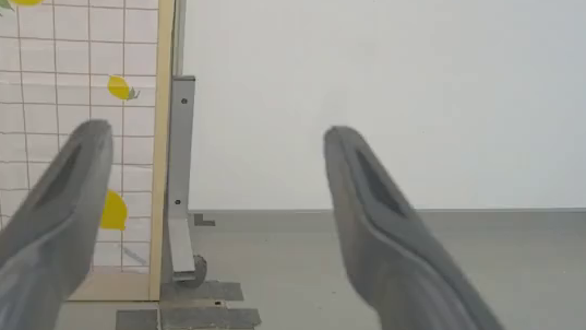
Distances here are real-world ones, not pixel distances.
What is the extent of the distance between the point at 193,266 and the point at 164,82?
347 mm

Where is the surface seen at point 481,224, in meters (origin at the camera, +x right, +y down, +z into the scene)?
(0.400, 0.123, 1.275)

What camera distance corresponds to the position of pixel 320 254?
1.108 meters

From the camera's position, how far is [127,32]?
2.291ft

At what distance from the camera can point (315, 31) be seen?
0.949 m

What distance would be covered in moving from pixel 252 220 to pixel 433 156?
383 mm

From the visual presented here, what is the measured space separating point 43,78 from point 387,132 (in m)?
0.655

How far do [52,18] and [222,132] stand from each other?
41.2cm

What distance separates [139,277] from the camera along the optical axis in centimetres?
89.8

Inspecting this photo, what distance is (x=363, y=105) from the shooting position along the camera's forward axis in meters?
1.043

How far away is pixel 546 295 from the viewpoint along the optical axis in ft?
3.627

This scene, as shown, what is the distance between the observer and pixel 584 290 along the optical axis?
3.723 feet

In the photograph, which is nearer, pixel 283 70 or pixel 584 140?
pixel 283 70

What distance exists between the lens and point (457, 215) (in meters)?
1.268

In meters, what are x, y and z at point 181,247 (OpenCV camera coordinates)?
(-0.200, 0.148, 0.971)

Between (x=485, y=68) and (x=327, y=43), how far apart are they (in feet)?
1.018

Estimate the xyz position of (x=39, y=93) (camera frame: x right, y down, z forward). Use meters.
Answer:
(-0.358, -0.098, 0.711)

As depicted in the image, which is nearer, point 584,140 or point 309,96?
point 309,96

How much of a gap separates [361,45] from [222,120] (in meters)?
0.288

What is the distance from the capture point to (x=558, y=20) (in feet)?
3.435
